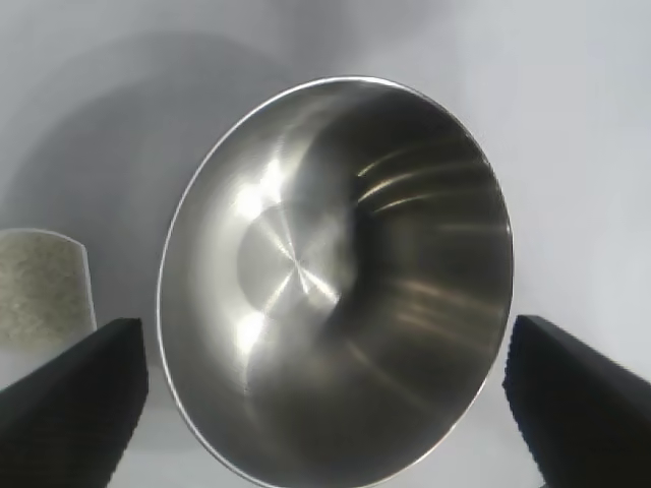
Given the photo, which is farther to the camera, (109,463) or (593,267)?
(593,267)

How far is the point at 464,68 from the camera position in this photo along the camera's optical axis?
0.425 meters

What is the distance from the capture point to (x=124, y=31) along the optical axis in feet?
0.989

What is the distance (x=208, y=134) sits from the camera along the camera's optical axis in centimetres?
32.7

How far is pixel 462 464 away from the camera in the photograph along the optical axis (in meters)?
0.431

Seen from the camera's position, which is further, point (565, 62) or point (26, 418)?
point (565, 62)

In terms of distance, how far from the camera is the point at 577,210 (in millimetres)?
487

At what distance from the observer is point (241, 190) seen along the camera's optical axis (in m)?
0.326

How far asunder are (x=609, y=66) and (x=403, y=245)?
1.029 feet

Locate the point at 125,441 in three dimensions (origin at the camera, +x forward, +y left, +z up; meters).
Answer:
(0.114, 0.044, -0.045)

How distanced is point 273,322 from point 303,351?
28 mm

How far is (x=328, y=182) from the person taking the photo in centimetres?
35.0

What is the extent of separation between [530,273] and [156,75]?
341 mm

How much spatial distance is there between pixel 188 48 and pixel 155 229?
0.365 feet

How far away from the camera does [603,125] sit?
0.502 meters

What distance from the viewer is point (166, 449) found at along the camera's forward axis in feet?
1.067

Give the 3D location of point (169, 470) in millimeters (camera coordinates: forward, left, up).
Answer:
(327, 100, -148)

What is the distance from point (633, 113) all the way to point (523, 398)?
0.503 meters

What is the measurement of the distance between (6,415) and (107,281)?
0.238 m

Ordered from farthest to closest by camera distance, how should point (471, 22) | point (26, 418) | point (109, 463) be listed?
point (471, 22), point (109, 463), point (26, 418)

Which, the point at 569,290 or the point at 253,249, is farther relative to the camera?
the point at 569,290

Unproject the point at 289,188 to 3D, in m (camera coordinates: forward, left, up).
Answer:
(0.342, 0.028, 0.027)

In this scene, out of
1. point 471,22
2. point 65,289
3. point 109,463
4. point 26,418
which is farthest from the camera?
point 471,22
